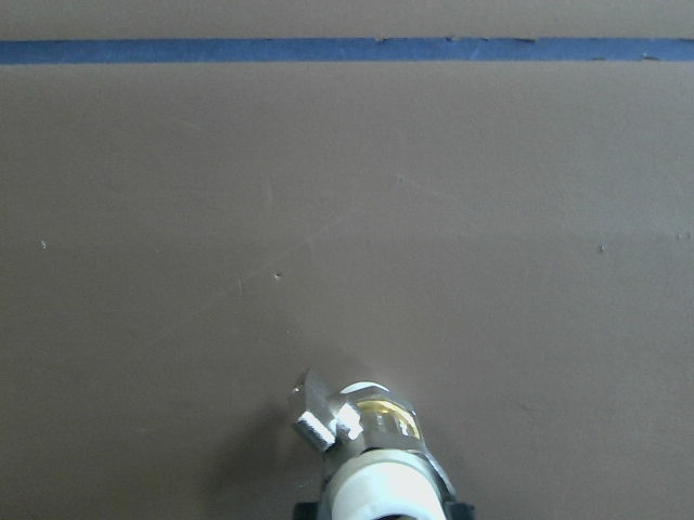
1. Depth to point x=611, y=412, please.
About 9.1 in from the camera.
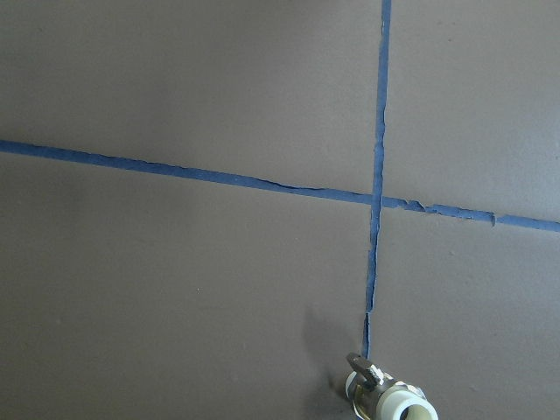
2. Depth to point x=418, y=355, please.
About 14.8 in from the camera.
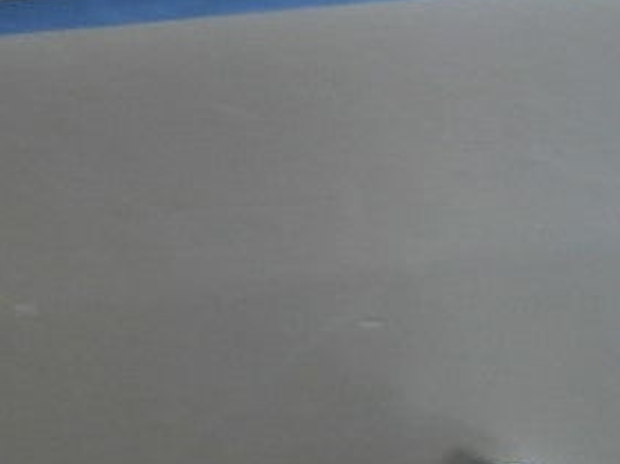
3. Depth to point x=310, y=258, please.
About 11.8 in from the camera.
